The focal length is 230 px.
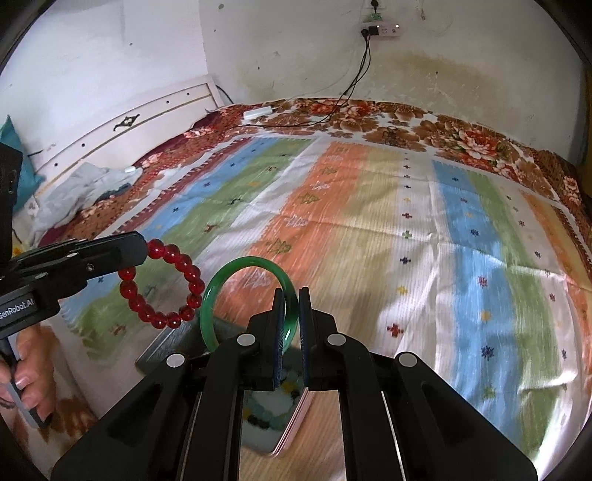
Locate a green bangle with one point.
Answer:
[222, 281]

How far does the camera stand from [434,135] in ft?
2.23

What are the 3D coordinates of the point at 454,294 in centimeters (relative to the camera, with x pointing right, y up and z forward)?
(21.9, -7.1, 25.1)

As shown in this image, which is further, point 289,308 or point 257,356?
point 289,308

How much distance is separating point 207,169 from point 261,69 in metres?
0.78

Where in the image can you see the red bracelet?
(193, 285)

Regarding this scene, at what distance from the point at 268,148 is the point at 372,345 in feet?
2.08

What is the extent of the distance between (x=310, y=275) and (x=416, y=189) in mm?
328

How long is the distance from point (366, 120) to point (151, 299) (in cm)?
92.1

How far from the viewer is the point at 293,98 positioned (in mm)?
986

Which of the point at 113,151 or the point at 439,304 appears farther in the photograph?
the point at 113,151

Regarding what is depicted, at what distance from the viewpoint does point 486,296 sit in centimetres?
23.8

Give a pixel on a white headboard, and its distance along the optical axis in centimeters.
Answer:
[147, 126], 79.5 centimeters

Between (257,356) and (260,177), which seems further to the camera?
(260,177)

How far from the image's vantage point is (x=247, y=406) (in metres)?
0.17

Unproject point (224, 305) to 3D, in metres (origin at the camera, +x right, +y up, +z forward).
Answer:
(-0.092, -0.081, 0.278)

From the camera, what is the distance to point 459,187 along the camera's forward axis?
44.6 cm

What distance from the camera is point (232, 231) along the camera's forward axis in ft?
1.26

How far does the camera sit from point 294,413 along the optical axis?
0.17 meters

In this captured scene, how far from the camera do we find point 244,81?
1.02 metres
